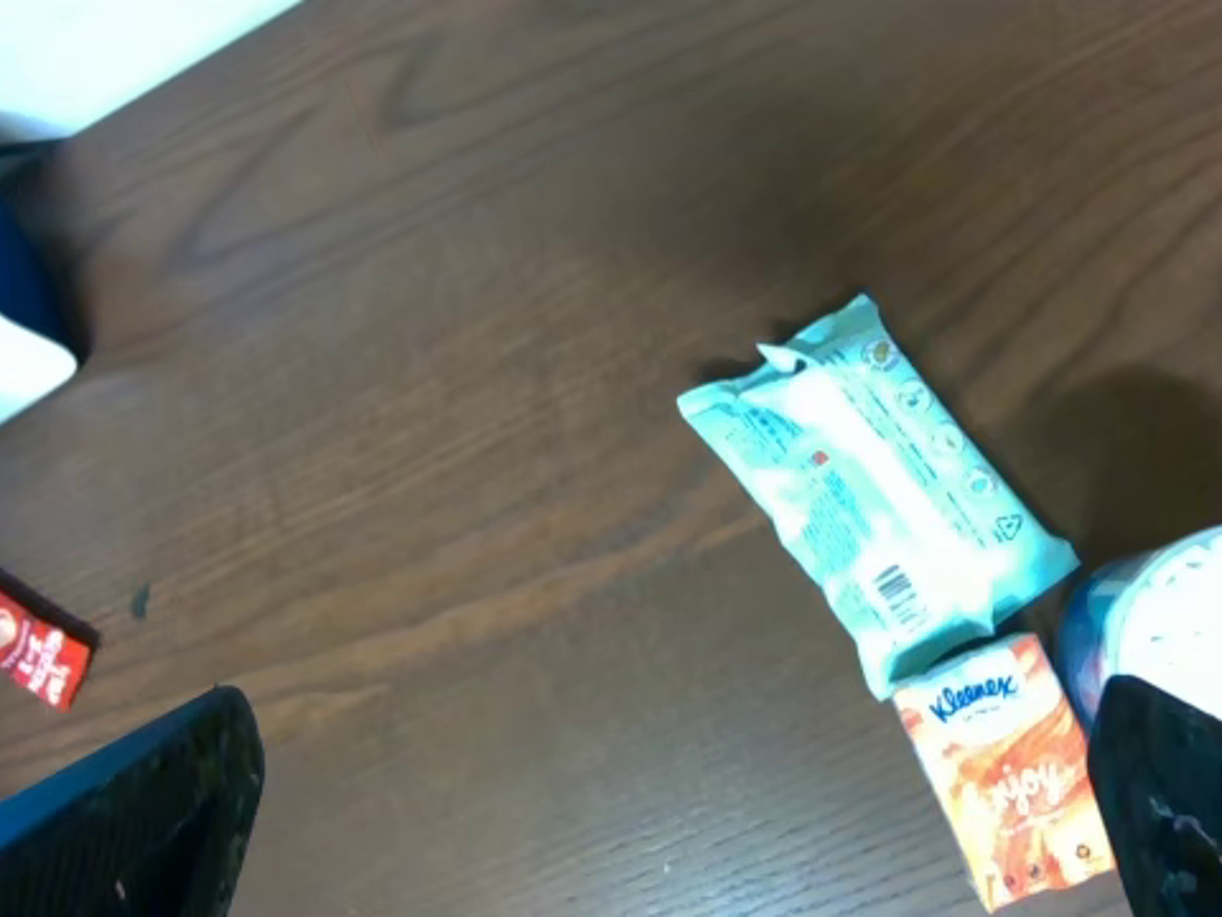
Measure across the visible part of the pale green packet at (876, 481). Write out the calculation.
True size: about 12.6 cm
Edge pixels: (784, 346), (983, 636)
Size in the image = sqrt((983 - 784)^2 + (636 - 346)^2) = 352 px
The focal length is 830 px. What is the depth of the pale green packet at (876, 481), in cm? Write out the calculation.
Depth = focal length * true size / size in the image = 830 * 12.6 / 352 = 29.7 cm
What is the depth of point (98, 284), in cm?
43.2
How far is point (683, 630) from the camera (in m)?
0.327
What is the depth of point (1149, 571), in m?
0.222
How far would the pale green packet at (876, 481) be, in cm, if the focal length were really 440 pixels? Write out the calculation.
Depth = focal length * true size / size in the image = 440 * 12.6 / 352 = 15.8 cm
